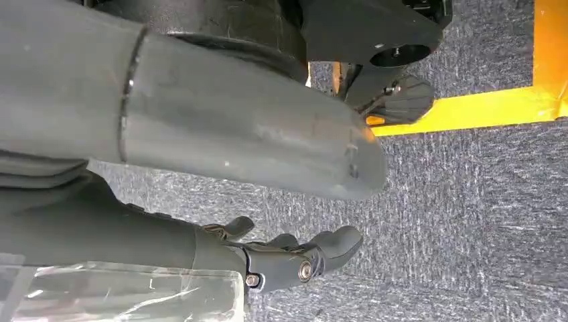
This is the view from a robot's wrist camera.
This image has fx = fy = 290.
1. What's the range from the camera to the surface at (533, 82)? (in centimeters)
About 52.9 centimeters
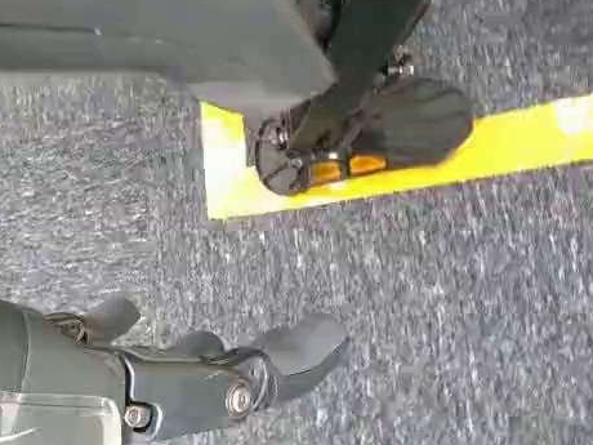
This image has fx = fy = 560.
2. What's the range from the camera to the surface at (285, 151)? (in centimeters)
About 67.7 centimeters
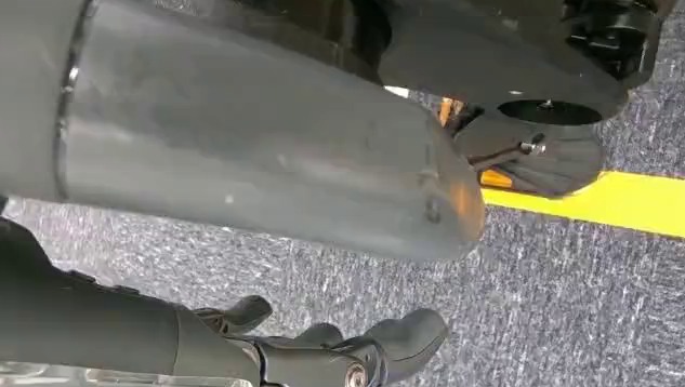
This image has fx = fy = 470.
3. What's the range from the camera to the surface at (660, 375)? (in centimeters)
About 55.2 centimeters
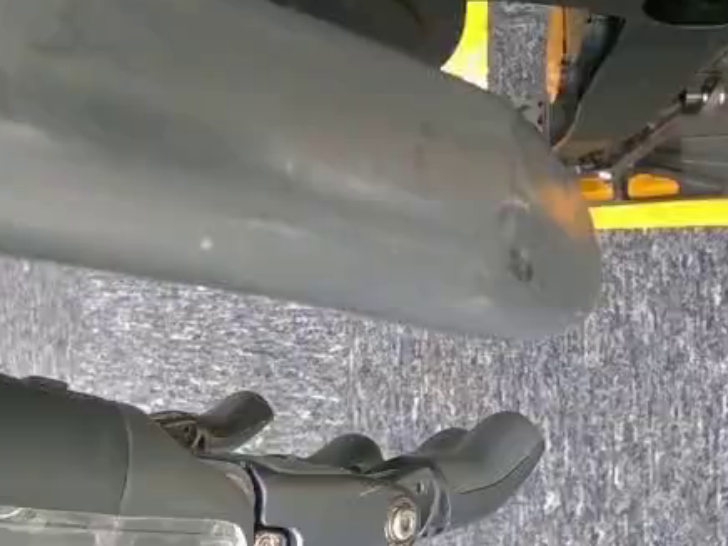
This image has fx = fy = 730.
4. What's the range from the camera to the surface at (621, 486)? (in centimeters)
About 67.0 centimeters
